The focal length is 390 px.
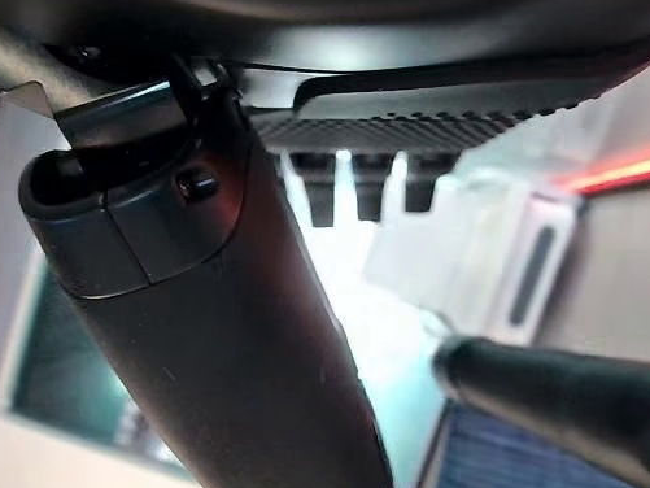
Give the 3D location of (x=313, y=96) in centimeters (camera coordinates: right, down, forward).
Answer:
(-0.2, -2.4, 6.5)

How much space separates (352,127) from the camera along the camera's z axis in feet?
0.263

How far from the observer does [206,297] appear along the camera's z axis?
0.060 meters

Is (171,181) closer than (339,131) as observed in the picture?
Yes

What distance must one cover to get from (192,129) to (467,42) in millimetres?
40

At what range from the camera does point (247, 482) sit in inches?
2.96

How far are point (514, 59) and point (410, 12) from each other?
0.062 feet

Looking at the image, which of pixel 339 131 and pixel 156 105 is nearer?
pixel 156 105

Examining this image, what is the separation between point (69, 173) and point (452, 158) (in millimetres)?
91

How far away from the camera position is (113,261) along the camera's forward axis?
57mm

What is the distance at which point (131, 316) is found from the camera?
6.0 centimetres

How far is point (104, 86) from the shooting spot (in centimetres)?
5.6

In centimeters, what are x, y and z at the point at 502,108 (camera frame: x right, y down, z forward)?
(3.0, -2.3, 6.8)

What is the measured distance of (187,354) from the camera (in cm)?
6.4

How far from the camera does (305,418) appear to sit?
71mm

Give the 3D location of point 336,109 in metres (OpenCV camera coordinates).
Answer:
(0.002, -0.023, 0.070)

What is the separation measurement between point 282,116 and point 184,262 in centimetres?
3.3

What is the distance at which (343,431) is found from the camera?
7.5 cm

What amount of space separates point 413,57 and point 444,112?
0.017m

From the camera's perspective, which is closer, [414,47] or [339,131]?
[414,47]
